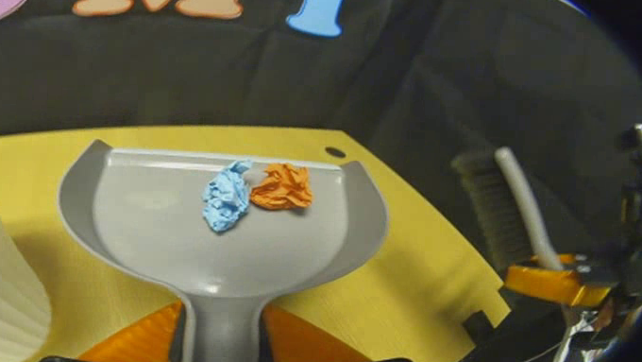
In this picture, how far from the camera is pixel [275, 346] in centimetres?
Depth: 9.1 centimetres.
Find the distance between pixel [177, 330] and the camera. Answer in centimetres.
Maybe 8.8 centimetres.
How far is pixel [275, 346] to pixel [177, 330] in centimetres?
About 3.8 centimetres apart.
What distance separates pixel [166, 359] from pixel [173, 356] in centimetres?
That's roughly 0.3 centimetres.
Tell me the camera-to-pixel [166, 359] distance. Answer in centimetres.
Estimated at 7.0 centimetres.
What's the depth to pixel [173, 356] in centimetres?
The camera is 7.3 centimetres from pixel [173, 356].
